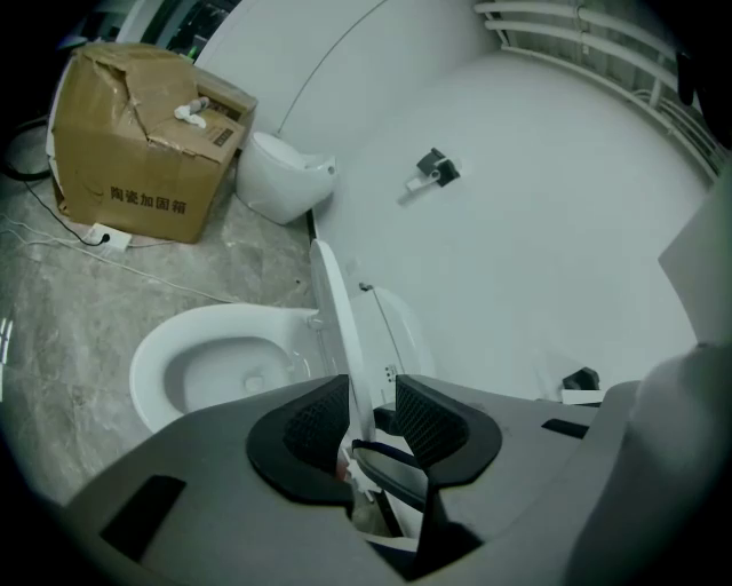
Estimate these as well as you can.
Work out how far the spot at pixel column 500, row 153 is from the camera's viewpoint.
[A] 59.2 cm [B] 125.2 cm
A
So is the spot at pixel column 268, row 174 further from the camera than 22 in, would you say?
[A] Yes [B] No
A
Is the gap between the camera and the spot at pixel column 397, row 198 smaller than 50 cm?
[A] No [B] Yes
A
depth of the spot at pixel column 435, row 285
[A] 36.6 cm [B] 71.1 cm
B
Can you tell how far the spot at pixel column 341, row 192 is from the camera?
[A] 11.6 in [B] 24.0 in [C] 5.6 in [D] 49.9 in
D
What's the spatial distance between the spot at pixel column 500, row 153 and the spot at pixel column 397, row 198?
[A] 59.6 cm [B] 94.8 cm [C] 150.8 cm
A
